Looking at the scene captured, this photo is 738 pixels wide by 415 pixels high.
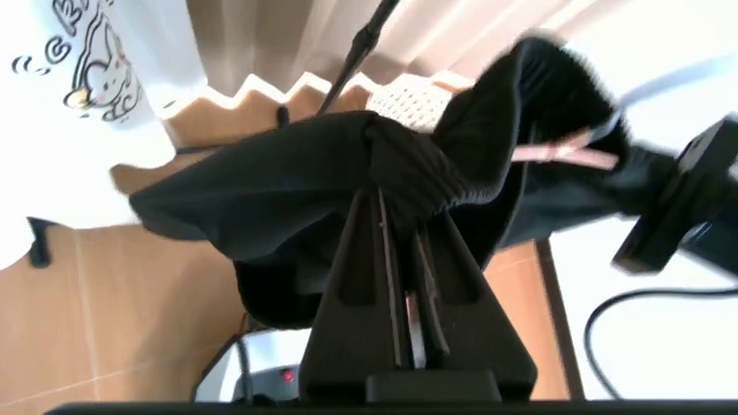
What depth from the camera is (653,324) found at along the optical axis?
47.81 inches

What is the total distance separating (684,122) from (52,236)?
1850mm

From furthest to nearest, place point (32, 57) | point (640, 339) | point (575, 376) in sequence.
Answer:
point (575, 376)
point (640, 339)
point (32, 57)

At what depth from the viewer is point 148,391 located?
109.1 centimetres

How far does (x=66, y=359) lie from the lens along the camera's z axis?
1047 millimetres

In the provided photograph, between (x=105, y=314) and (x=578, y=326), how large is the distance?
1.650 meters

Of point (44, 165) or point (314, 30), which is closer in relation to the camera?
point (44, 165)

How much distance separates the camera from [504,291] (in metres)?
1.537

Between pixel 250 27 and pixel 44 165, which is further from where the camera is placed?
pixel 250 27

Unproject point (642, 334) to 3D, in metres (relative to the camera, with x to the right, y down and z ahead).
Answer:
(0.920, 0.436, 1.248)

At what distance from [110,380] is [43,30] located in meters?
1.064

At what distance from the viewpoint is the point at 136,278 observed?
1142 millimetres

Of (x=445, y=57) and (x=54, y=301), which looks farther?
(x=445, y=57)

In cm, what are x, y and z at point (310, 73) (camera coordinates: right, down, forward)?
(-20.8, -47.8, 135.4)

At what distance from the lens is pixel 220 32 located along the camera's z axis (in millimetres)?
907

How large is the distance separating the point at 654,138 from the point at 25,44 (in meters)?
1.432

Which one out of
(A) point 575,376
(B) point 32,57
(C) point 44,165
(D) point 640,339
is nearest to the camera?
(B) point 32,57

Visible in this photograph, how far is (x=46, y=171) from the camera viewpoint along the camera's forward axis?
45.5 centimetres

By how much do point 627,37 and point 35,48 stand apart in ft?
4.827

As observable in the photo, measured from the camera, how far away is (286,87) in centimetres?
131.1

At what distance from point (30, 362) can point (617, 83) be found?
196.9 centimetres

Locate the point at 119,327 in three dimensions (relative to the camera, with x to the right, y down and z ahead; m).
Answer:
(-0.743, 0.366, 1.102)

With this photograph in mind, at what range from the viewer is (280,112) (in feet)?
4.441
